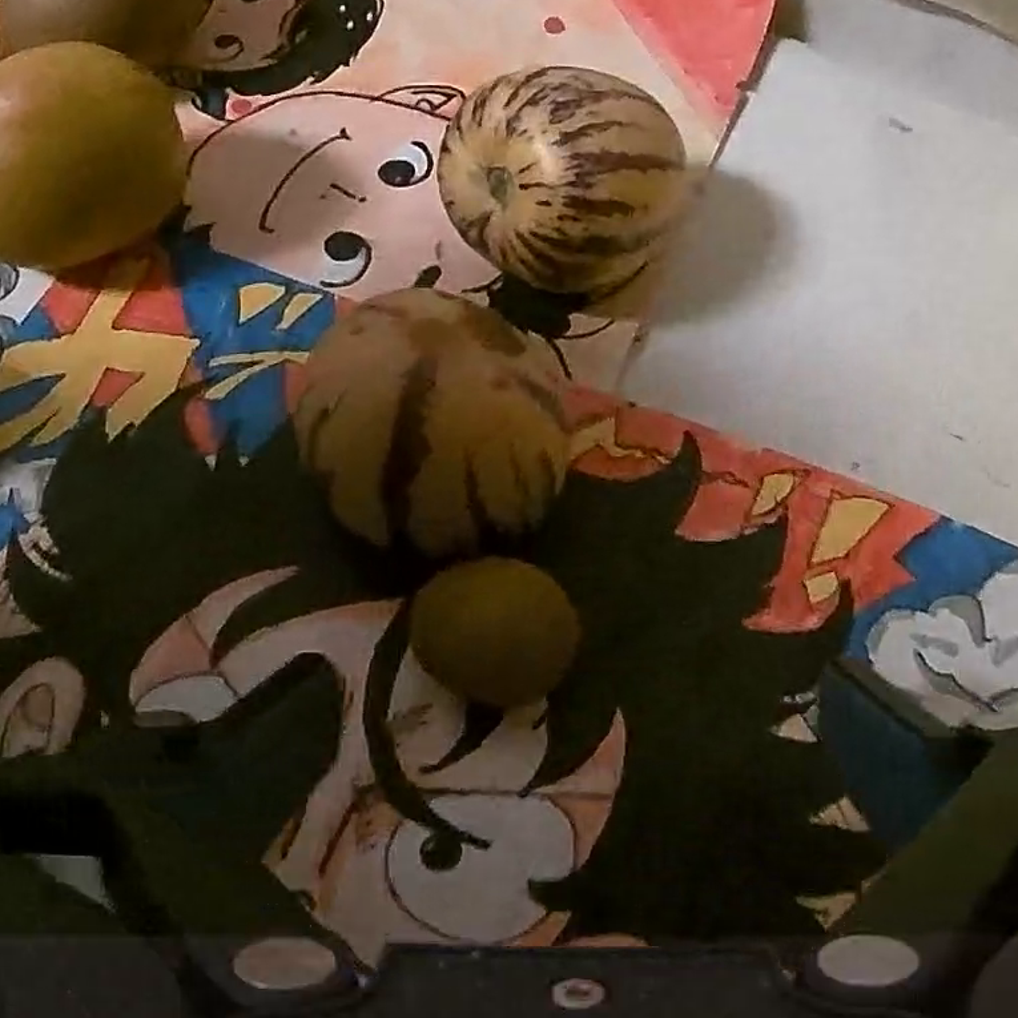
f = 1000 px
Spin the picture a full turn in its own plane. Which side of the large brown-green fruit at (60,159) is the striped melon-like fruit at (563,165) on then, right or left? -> right
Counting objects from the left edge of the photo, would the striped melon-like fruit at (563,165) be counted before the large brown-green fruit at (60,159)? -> no
